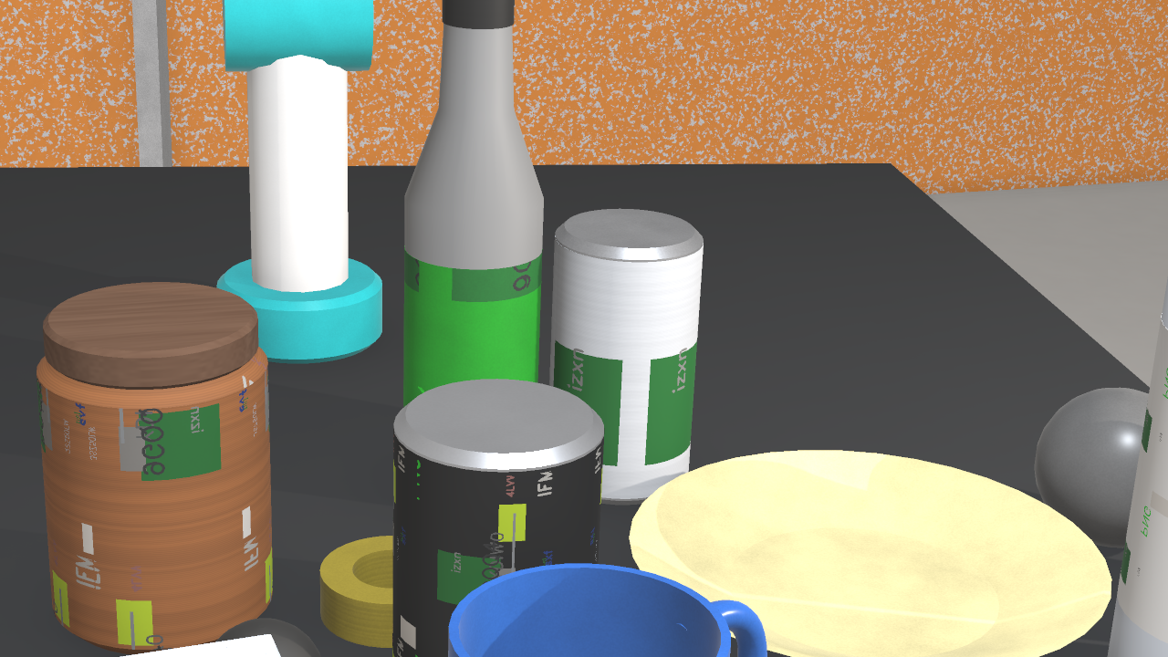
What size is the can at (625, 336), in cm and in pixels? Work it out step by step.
Actual span ≈ 13.3 cm
Edge pixels: (619, 504), (630, 209)
Span in the image = √((630 - 619)² + (504 - 209)²) = 295 px
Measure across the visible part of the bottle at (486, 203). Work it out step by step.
Actual span ≈ 5.8 cm
Edge pixels: (405, 203), (543, 204)
Span in the image = √((543 - 405)² + (204 - 203)²) = 138 px
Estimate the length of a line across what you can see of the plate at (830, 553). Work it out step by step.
Actual span ≈ 19.3 cm
Edge pixels: (632, 553), (1100, 553)
Span in the image = 1100 - 632 = 468 px
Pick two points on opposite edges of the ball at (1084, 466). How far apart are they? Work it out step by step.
Actual span ≈ 6.0 cm
Edge pixels: (1076, 525), (1097, 389)
Span in the image = √((1097 - 1076)² + (525 - 389)²) = 138 px
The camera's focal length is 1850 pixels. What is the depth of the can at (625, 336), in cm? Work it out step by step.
Depth = focal length × actual span / span in the image = 1850 × 13.3 / 295 = 83.4 cm
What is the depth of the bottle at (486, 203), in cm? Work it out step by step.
Depth = focal length × actual span / span in the image = 1850 × 5.8 / 138 = 77.8 cm
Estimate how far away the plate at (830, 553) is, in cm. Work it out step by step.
Depth = focal length × actual span / span in the image = 1850 × 19.3 / 468 = 76.3 cm
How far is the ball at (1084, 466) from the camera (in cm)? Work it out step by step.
Depth = focal length × actual span / span in the image = 1850 × 6.0 / 138 = 80.4 cm
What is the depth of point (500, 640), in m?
0.60
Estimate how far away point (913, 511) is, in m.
0.82
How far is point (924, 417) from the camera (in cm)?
94.6
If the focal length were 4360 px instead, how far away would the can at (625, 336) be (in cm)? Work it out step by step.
Depth = focal length × actual span / span in the image = 4360 × 13.3 / 295 = 196.6 cm
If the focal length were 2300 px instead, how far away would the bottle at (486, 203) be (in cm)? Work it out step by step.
Depth = focal length × actual span / span in the image = 2300 × 5.8 / 138 = 96.7 cm
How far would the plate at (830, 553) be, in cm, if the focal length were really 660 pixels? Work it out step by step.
Depth = focal length × actual span / span in the image = 660 × 19.3 / 468 = 27.2 cm
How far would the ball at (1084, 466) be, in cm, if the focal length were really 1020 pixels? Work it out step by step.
Depth = focal length × actual span / span in the image = 1020 × 6.0 / 138 = 44.3 cm
